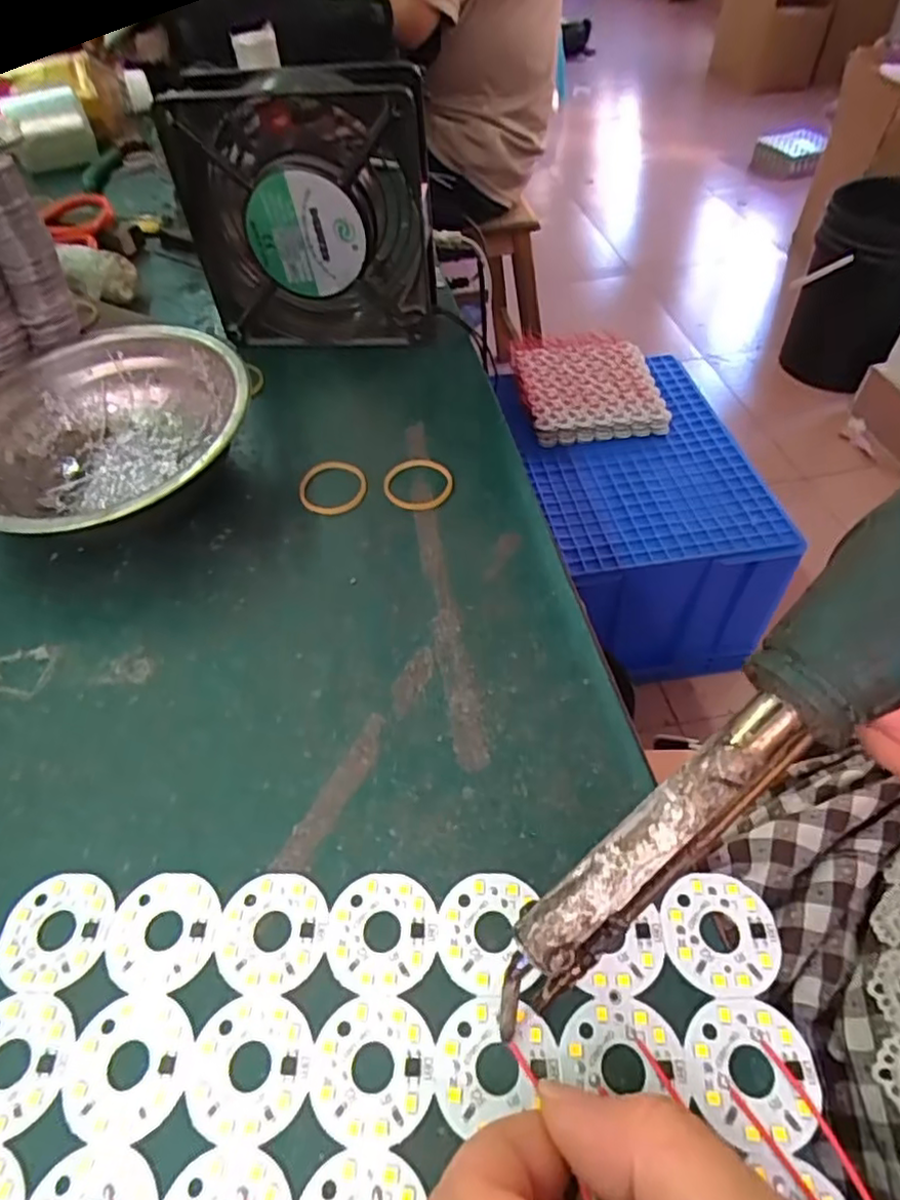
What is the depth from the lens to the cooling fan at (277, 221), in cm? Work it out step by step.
Edges: (294, 67), (294, 345)
True span across the view ≈ 14.6 cm
Span in pixels = 345 - 67 = 278 px
Focal length ≈ 660 px
Depth = focal length * true span / span in pixels = 660 * 14.6 / 278 = 34.7 cm
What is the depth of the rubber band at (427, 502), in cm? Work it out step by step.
Edges: (382, 485), (454, 485)
True span across the view ≈ 3.3 cm
Span in pixels = 454 - 382 = 72 px
Depth = focal length * true span / span in pixels = 660 * 3.3 / 72 = 30.2 cm
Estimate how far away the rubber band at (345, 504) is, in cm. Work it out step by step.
Edges: (298, 489), (367, 489)
True span across the view ≈ 3.2 cm
Span in pixels = 367 - 298 = 69 px
Depth = focal length * true span / span in pixels = 660 * 3.2 / 69 = 30.6 cm
